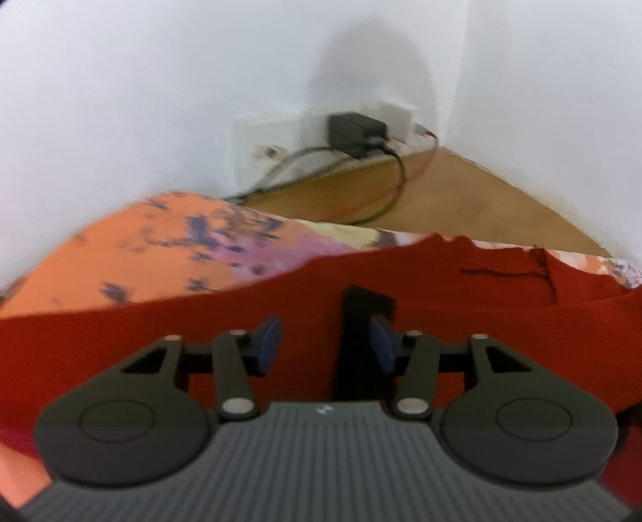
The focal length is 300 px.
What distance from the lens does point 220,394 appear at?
0.064 m

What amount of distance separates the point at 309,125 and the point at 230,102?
106 mm

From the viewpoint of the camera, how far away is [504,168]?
46.4 cm

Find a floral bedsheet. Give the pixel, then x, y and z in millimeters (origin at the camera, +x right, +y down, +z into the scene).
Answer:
(132,257), at (-166, 7, 217)

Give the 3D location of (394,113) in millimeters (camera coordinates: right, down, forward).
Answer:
(95, -187, 373)

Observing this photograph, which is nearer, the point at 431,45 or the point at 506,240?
the point at 506,240

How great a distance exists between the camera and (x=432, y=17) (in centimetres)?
33.8

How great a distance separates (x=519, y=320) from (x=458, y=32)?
48.4 centimetres

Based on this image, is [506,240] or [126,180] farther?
[506,240]

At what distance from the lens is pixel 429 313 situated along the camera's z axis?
208 mm

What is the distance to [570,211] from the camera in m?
0.379

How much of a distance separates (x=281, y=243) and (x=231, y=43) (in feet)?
0.666

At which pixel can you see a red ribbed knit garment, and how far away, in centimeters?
(461, 281), 24.0 centimeters

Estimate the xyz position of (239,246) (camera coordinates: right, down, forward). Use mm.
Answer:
(-73, -3, 246)

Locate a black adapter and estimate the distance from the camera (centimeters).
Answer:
[352, 132], 32.0 centimeters

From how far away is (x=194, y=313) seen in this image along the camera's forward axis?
0.194 m

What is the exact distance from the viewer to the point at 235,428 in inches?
2.04

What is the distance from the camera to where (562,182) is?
0.377 metres

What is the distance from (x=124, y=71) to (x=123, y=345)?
0.225 metres

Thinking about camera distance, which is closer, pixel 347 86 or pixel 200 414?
pixel 200 414
